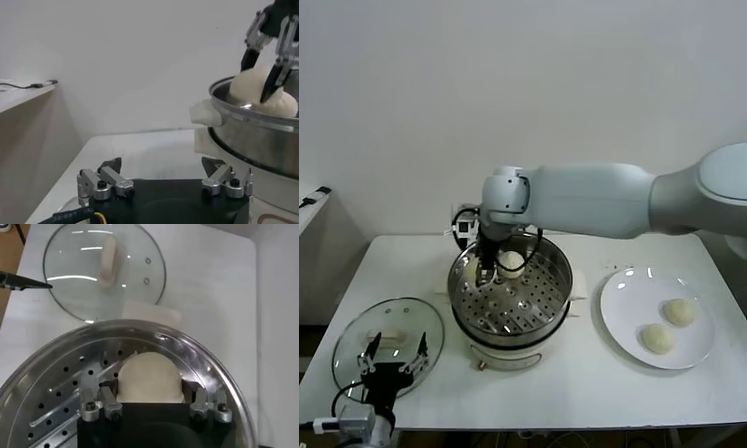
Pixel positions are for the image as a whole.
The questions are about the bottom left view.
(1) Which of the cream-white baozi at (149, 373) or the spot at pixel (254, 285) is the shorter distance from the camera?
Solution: It's the cream-white baozi at (149, 373).
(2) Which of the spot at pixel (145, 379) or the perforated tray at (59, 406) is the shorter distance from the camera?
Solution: It's the spot at pixel (145, 379).
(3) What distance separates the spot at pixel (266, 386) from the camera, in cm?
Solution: About 48.3 centimetres from the camera.
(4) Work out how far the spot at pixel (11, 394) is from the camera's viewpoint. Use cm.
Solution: Close to 18.8 centimetres.
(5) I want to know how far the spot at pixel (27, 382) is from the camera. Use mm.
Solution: Maybe 238 millimetres.
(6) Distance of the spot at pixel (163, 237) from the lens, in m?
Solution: Roughly 0.518 metres from the viewpoint.
